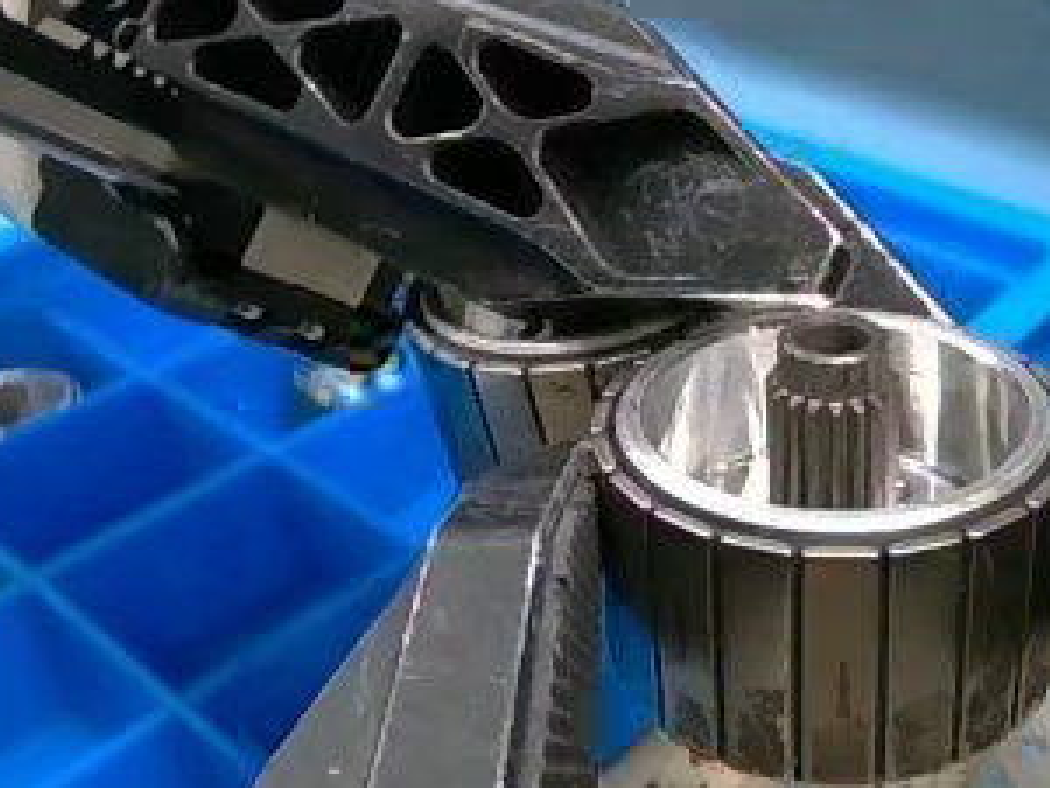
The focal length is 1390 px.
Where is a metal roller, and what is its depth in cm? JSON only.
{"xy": [852, 632], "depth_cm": 8.7}
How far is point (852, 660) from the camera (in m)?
0.088
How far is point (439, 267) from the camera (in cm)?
12.8
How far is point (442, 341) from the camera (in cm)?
14.0
